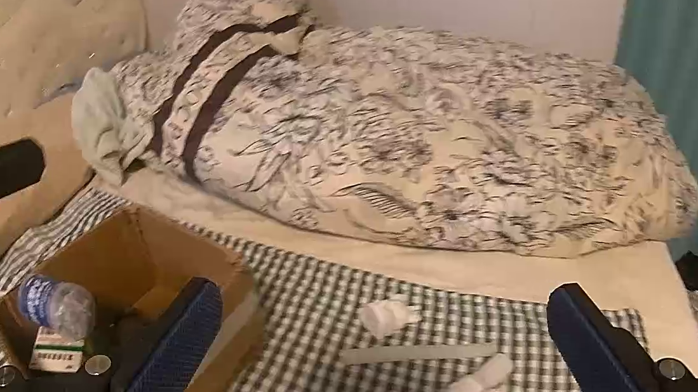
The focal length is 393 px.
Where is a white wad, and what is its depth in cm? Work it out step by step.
Pixel: (387, 315)
Edges: (362, 325), (412, 305)
Size in pixels = sqrt((412 - 362)^2 + (325 - 305)^2) = 54 px
Physical size ≈ 7.1 cm
Distance from the camera = focal length * physical size / size in pixels = 393 * 7.1 / 54 = 51.7 cm
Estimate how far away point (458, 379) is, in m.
0.43
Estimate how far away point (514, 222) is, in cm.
60.6
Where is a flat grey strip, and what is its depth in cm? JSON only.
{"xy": [419, 355], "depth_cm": 46.1}
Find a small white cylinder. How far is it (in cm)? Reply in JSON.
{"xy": [479, 382], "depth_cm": 39.2}
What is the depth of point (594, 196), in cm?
61.9
